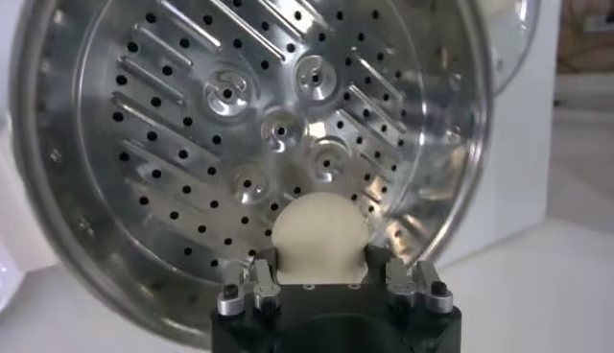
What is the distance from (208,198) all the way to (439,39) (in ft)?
0.751

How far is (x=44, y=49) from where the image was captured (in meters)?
0.147

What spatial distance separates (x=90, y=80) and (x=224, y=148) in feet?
0.316

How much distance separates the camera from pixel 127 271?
21.1cm

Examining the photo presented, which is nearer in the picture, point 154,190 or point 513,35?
point 154,190

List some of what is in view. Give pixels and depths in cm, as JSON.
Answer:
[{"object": "perforated tray", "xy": [258, 134], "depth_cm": 25.7}]

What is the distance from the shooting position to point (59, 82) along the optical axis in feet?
0.613

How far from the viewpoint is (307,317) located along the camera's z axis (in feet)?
0.461

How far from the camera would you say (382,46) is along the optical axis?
0.902 ft

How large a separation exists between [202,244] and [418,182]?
20.3cm

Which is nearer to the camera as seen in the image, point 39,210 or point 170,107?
point 39,210

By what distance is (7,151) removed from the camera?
15.9cm

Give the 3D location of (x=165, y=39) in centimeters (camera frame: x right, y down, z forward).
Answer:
(-9.9, -9.6, 21.6)

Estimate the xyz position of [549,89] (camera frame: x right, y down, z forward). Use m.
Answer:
(0.429, -0.162, 0.566)

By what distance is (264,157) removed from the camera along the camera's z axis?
0.865 feet

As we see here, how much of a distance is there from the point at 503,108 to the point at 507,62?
0.241 ft

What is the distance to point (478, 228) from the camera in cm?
55.7

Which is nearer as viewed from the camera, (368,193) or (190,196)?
(190,196)
